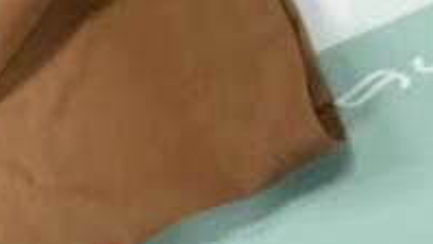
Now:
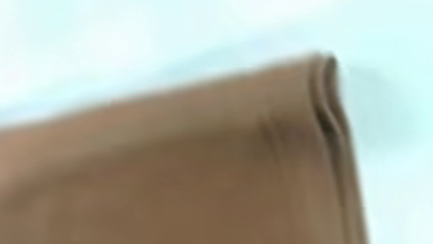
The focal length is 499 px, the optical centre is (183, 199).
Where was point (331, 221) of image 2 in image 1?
out of view
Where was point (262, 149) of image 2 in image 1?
out of view
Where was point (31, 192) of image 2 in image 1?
out of view
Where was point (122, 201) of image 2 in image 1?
out of view
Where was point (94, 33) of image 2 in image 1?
out of view
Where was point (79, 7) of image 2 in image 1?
out of view
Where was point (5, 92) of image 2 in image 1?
out of view
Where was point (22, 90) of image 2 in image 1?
out of view
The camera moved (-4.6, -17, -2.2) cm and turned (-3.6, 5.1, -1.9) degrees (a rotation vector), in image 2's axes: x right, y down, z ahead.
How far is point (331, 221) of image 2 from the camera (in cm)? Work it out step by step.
Same point in image 1: out of view, so can't triangulate
Depth by eye ≈ 19.6 cm
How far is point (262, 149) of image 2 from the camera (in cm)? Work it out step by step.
Same point in image 1: out of view, so can't triangulate
Depth by eye ≈ 20.3 cm
